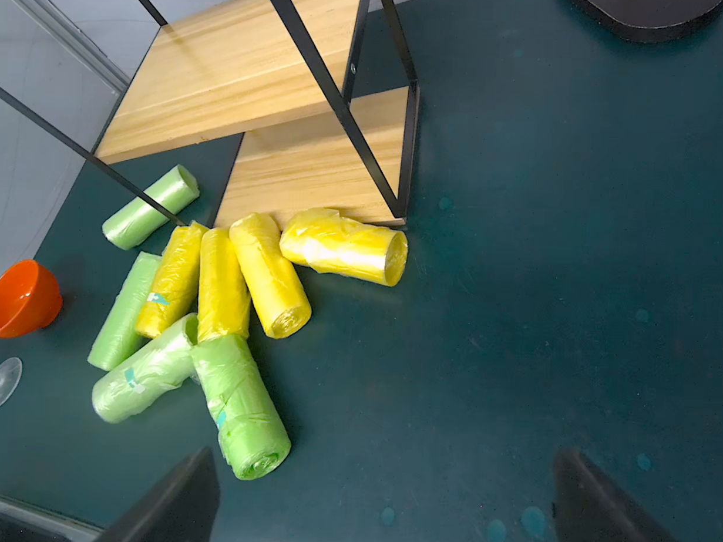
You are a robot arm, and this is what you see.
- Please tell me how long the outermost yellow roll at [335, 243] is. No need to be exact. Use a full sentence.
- At full length, the outermost yellow roll at [335, 243] measures close to 0.14 meters.
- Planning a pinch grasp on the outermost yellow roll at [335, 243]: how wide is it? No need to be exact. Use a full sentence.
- For the outermost yellow roll at [335, 243], the width is 0.06 meters.
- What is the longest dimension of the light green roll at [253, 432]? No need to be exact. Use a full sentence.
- Physically, the light green roll at [253, 432] is about 0.13 meters in length.
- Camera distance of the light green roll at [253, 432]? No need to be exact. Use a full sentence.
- Measured from the camera, the light green roll at [253, 432] is 0.35 meters away.
